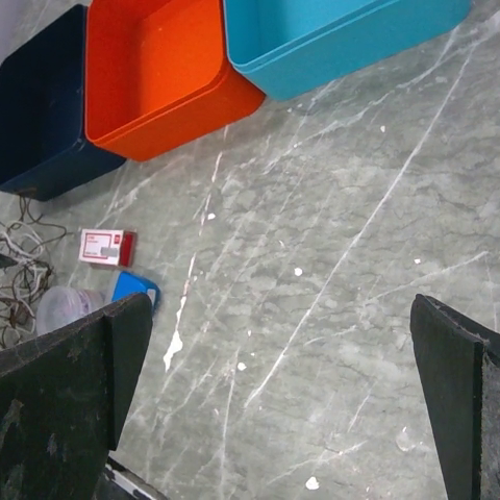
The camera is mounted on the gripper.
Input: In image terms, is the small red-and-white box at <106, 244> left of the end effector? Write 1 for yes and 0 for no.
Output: 1
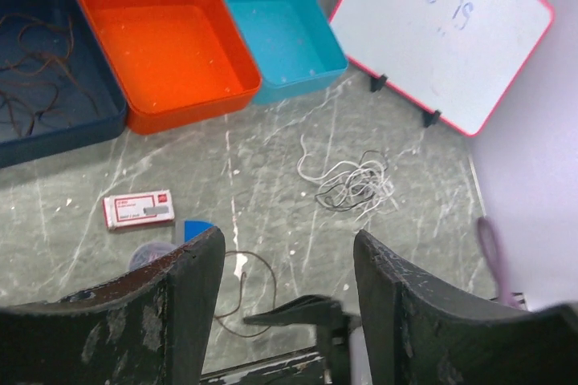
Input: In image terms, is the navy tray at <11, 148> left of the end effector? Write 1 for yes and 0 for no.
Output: 1
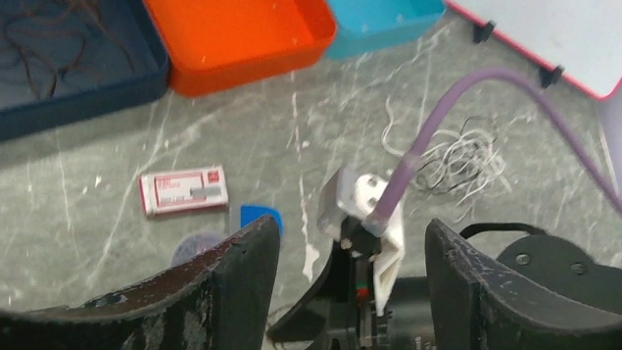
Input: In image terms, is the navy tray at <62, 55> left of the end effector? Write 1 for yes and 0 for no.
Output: 1
